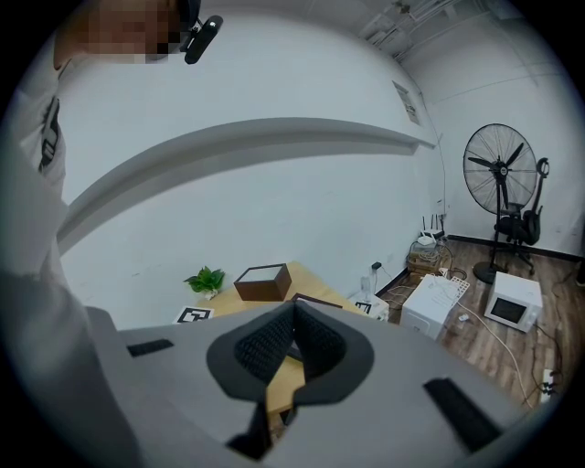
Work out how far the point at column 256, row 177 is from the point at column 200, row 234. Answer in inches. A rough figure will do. About 17 inches.
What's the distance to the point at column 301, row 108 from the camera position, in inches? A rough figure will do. Its depth is about 24 inches.
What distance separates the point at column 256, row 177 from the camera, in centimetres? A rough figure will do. It's 73 centimetres away.
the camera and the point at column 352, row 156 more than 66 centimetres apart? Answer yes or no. yes
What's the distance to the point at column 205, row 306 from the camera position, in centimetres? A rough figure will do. Somewhere near 59 centimetres.
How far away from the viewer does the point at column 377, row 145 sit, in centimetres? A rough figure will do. Somewhere near 106 centimetres.
